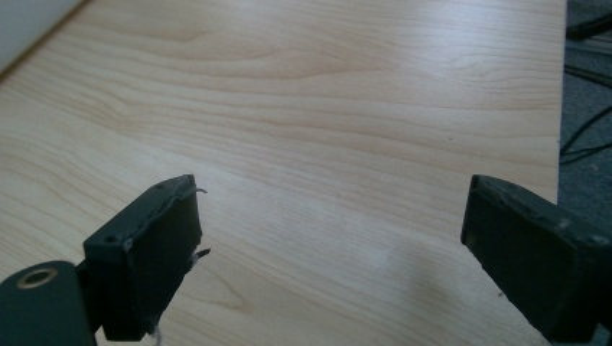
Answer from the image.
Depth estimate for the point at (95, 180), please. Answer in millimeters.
148

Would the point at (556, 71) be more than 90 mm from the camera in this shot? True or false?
True.

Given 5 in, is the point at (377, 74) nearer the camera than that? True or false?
False.

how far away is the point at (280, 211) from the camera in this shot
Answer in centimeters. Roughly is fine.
13

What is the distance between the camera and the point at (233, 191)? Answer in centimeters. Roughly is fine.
14

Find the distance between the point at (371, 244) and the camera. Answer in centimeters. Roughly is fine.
12

